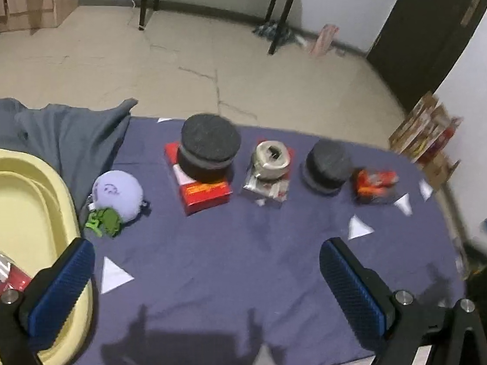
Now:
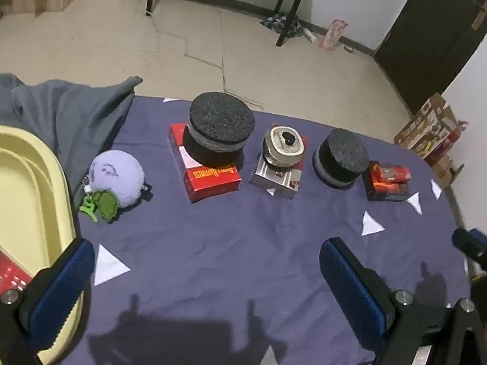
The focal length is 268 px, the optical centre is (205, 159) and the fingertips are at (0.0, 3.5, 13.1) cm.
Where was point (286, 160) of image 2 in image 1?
[273, 173]
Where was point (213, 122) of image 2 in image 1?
[203, 142]
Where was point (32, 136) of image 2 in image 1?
[38, 159]
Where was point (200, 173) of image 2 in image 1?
[193, 188]
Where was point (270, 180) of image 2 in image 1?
[258, 192]
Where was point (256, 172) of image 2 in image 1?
[245, 185]
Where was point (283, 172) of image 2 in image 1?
[271, 184]
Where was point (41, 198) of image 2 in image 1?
[49, 216]
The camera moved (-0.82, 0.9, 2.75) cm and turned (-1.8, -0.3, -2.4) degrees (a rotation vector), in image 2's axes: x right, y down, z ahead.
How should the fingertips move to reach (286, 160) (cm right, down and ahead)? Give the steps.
Same point in image 1: (273, 173)
Lens distortion: too large to triangulate
Depth by eye ~ 28.8 cm
Right of the camera ~ 9.0 cm
Down from the camera ~ 0.1 cm
From the fingertips = (right, down, depth) - fingertips = (9.0, 0.1, 28.8) - (0.0, 3.5, 13.1) = (9.0, -3.4, 15.7) cm
Between the fingers? no
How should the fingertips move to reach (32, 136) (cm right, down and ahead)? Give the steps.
Same point in image 1: (38, 159)
Lens distortion: too large to triangulate
Depth by eye ~ 24.5 cm
Right of the camera ~ -18.6 cm
Down from the camera ~ -2.5 cm
From the fingertips = (right, down, depth) - fingertips = (-18.6, -2.5, 24.5) - (0.0, 3.5, 13.1) = (-18.6, -6.0, 11.4) cm
Between the fingers? no
